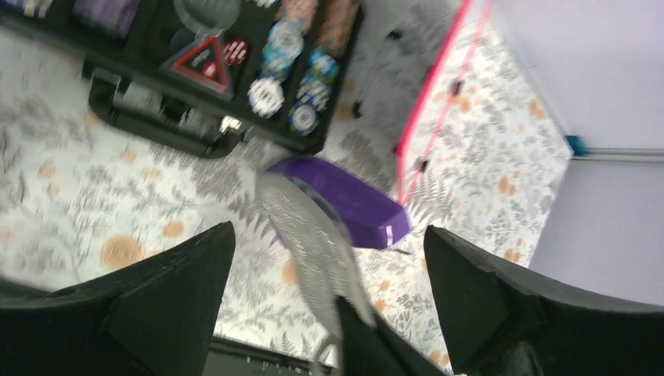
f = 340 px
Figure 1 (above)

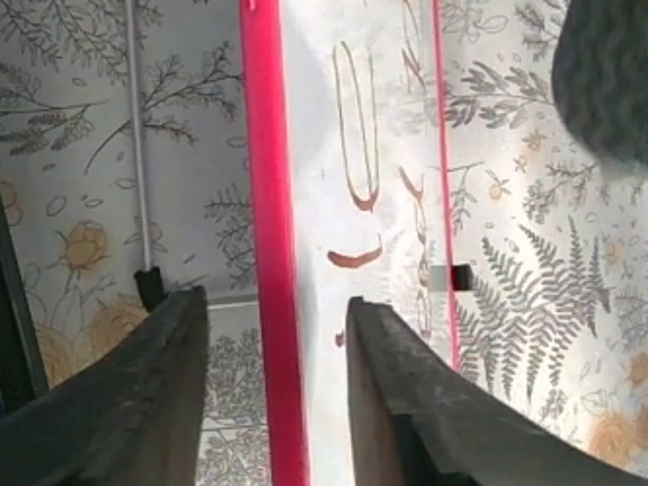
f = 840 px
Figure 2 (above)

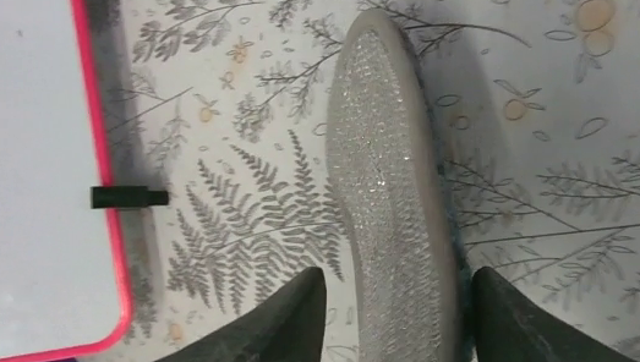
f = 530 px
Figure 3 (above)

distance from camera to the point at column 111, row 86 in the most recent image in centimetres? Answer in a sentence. The distance between the camera and the point at column 111, row 86 in the most recent image comes out to 36.3 cm.
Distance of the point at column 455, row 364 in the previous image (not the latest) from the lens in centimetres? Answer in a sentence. The image puts the point at column 455, row 364 in the previous image (not the latest) at a depth of 44.9 cm.
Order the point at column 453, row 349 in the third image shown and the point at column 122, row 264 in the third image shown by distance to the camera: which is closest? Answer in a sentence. Between the point at column 453, row 349 in the third image shown and the point at column 122, row 264 in the third image shown, the one more in the foreground is the point at column 453, row 349 in the third image shown.
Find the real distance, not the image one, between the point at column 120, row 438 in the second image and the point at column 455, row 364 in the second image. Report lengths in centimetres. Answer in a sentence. In the real scene, the point at column 120, row 438 in the second image and the point at column 455, row 364 in the second image are separated by 38.1 cm, point to point.
